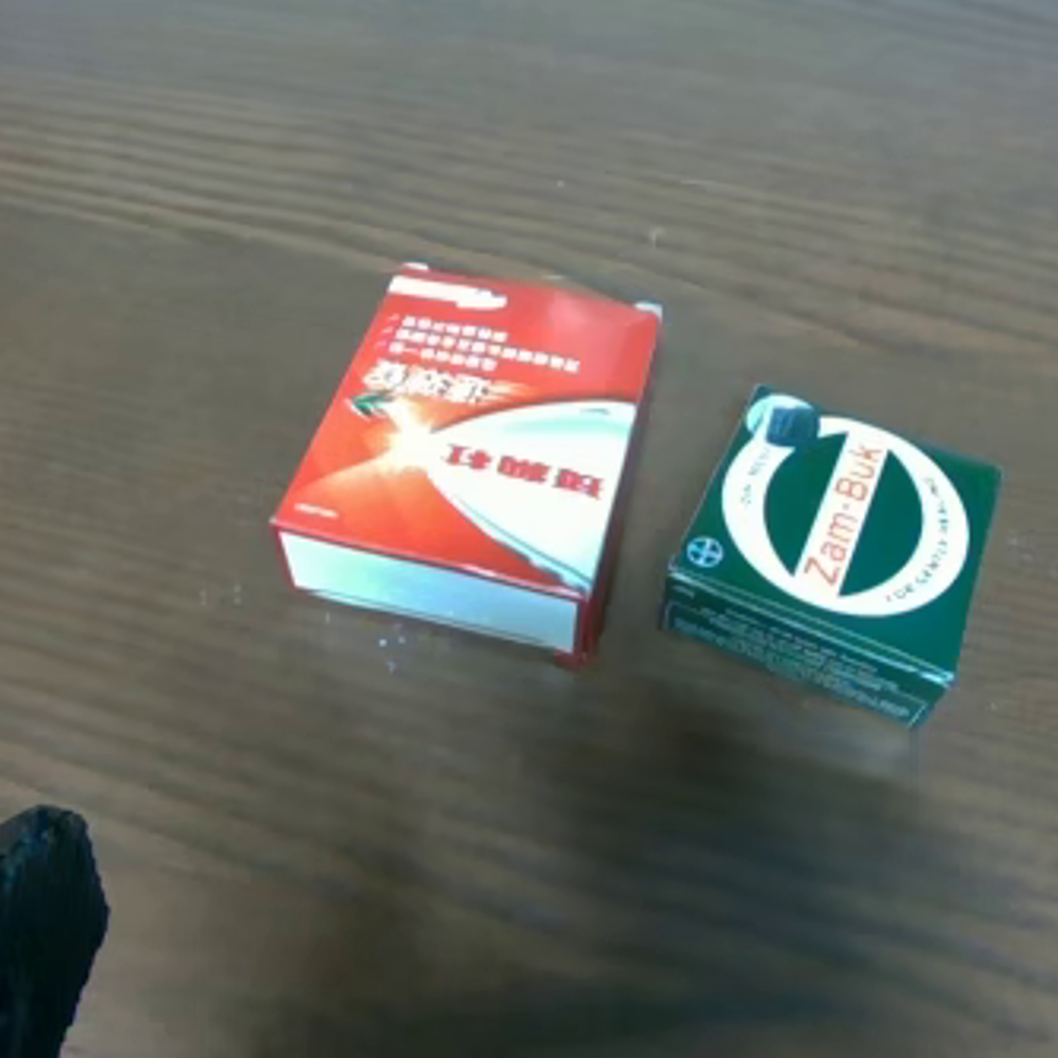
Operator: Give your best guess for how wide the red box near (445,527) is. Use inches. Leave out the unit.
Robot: 2.8
